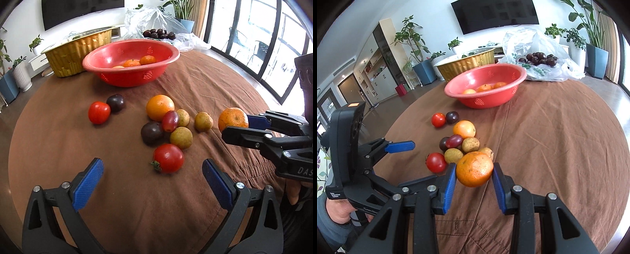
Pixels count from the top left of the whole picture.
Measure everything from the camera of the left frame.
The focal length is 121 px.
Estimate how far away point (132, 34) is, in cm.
28.1
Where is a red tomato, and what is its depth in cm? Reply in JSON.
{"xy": [168, 157], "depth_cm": 11.2}
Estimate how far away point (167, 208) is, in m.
0.102
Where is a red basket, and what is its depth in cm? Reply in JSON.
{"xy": [130, 62], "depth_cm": 21.7}
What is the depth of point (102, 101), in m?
0.193
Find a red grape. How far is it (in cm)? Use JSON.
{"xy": [170, 121], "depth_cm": 13.3}
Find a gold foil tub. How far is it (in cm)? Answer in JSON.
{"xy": [78, 51], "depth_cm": 20.7}
